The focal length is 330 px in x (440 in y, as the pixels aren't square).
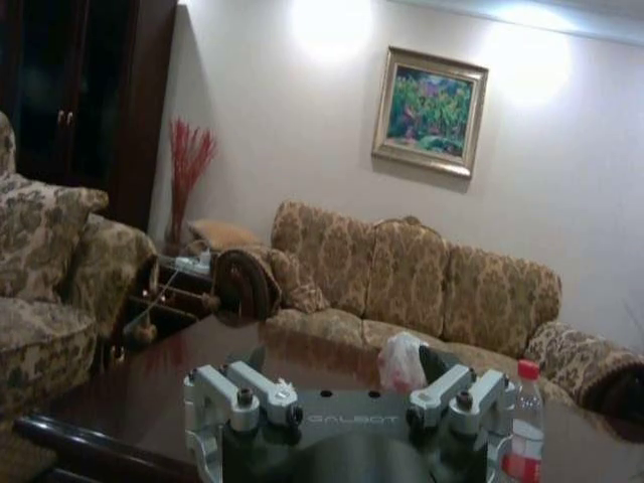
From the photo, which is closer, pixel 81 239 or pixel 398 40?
pixel 81 239

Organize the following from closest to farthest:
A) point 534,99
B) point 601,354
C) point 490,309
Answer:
1. point 601,354
2. point 490,309
3. point 534,99

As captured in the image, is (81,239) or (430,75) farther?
(430,75)

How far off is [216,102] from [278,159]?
25.91 inches

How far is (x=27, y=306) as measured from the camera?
108.2cm

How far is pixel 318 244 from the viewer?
2.375 m

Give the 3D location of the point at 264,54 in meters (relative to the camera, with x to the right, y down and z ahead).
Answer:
(-0.522, -1.201, 2.760)

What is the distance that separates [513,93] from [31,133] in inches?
146.98

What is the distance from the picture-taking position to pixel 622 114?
8.142ft

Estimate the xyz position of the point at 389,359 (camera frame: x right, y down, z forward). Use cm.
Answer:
(16.9, 22.8, 86.0)

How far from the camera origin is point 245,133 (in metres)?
2.779

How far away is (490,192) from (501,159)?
21.3cm

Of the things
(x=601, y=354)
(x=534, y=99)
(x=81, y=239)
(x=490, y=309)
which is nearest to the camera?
(x=81, y=239)

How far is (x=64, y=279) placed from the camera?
4.094 feet

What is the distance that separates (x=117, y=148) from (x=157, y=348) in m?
2.048

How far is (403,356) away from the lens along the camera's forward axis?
0.843 metres

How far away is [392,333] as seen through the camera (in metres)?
1.930

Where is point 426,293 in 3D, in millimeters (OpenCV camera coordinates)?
(703, 258, 2288)

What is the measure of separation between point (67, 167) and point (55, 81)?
499 mm

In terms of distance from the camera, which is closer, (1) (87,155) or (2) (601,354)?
(2) (601,354)

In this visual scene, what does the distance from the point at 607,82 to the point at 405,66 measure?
1.538m

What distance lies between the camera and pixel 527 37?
100.30 inches

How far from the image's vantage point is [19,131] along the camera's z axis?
8.114 feet
